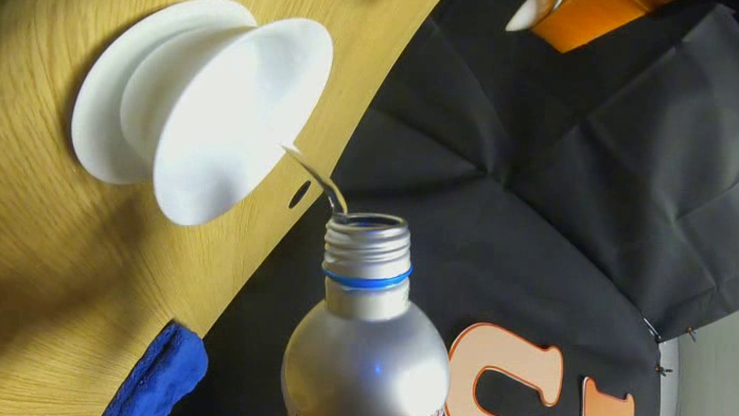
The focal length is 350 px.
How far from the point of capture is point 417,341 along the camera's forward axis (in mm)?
94

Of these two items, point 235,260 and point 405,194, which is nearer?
point 235,260

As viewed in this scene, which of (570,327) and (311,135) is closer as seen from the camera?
(311,135)

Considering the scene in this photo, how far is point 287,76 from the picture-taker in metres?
0.110

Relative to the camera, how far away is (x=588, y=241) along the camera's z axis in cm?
73.6

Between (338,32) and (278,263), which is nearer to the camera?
(338,32)

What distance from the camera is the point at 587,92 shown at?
68.0cm

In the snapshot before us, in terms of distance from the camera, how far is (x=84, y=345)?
0.128 m

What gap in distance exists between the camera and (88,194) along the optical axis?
0.343 feet

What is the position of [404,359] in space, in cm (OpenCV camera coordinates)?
(1.1, 4.9, 8.8)

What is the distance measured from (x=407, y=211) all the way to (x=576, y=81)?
58.8cm

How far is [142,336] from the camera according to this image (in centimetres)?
20.5

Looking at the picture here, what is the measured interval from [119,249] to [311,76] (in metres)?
0.136

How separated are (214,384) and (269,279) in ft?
0.637

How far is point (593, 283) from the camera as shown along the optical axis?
727 mm

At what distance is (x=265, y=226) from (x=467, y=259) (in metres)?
0.380

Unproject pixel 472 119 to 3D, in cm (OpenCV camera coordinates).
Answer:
(21.2, -21.8, 67.1)
